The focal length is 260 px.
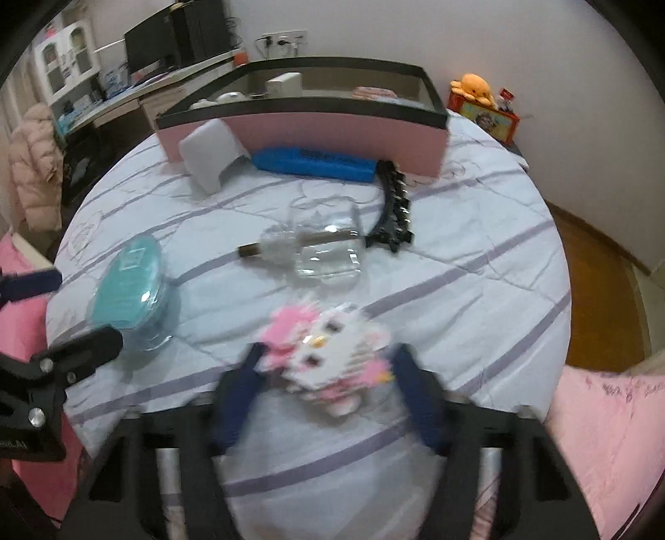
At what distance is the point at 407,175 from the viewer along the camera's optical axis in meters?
0.188

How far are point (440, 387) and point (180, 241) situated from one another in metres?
0.179

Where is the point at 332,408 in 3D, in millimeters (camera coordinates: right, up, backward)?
(2, -50, -96)

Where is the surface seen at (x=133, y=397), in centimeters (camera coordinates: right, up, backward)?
(-10.9, -6.3, -10.3)

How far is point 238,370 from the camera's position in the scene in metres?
0.092

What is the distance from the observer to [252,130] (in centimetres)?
18.4

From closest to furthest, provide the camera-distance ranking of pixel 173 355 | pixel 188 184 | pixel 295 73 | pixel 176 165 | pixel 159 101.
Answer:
pixel 173 355 → pixel 188 184 → pixel 176 165 → pixel 295 73 → pixel 159 101

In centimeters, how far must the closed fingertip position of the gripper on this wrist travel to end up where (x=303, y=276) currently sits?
4.5

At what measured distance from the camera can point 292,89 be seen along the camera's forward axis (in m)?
0.263

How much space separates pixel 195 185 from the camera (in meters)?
0.194

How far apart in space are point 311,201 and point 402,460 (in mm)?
166

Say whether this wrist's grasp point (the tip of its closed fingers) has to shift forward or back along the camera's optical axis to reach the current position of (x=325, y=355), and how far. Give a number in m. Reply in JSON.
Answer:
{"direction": "back", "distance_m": 0.033}

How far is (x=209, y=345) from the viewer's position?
121mm

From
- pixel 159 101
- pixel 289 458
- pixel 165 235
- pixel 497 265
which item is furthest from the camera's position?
pixel 159 101

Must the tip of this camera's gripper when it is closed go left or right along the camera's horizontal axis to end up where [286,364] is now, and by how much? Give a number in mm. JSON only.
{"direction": "left", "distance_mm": 18}

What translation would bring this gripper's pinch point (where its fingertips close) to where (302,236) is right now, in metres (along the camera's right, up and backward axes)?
(-0.015, 0.063, -0.011)

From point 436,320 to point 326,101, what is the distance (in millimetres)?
169

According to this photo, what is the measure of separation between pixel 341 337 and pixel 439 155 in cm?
16.5

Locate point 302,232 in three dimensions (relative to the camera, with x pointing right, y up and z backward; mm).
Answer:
(-14, 29, -142)

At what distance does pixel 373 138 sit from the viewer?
17.4cm

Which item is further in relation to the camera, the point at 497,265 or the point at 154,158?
the point at 154,158

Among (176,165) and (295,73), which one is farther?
(295,73)

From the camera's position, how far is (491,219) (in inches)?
6.38

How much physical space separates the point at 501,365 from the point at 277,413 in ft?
0.380

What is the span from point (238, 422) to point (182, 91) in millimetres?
1209

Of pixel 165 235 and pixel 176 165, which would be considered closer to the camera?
pixel 165 235

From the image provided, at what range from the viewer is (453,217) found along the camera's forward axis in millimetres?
162
